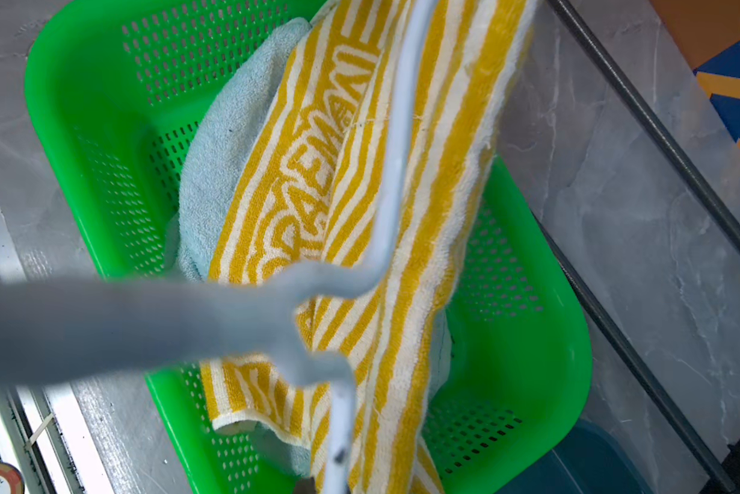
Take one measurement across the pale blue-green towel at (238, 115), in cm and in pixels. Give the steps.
Physical size ≈ 18.6 cm
Opposite edges: (178, 260), (274, 29)
Apparent size = √((274 − 178)² + (260 − 29)²) = 250 px
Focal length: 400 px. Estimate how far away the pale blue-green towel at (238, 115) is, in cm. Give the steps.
Distance from the camera = focal length × physical size / apparent size = 400 × 18.6 / 250 = 29.8 cm
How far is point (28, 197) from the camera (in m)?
0.328
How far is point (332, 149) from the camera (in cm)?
30.3
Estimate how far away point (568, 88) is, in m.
0.432
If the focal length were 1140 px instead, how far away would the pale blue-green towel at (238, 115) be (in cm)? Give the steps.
Distance from the camera = focal length × physical size / apparent size = 1140 × 18.6 / 250 = 84.8 cm
